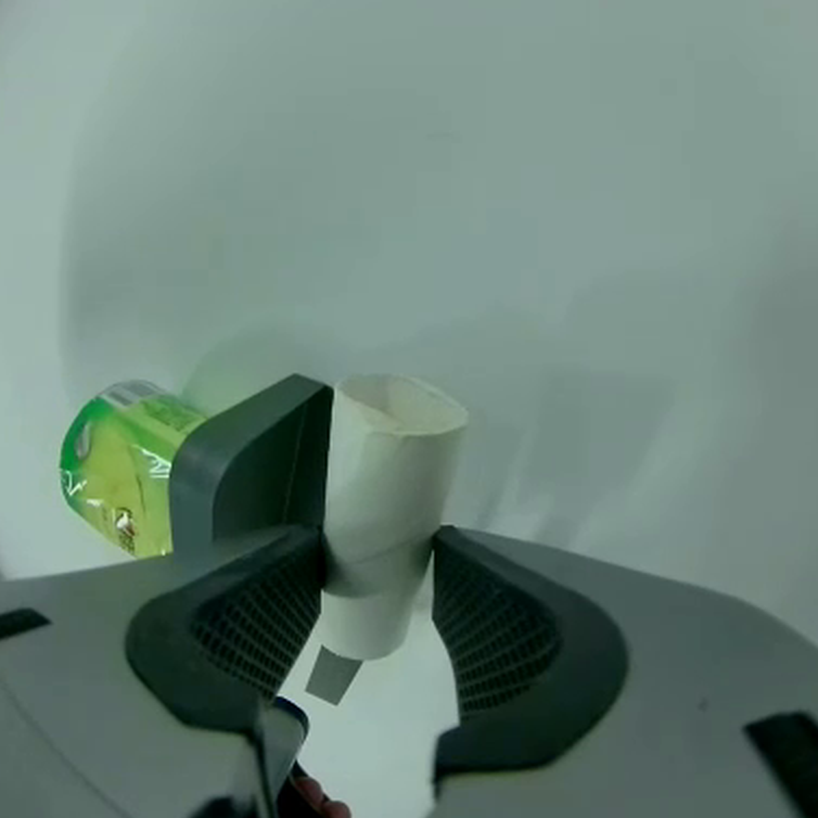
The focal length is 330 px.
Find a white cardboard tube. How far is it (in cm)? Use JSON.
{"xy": [393, 437], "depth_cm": 8.3}
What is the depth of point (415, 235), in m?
0.144
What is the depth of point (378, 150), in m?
0.137
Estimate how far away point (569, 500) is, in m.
0.158
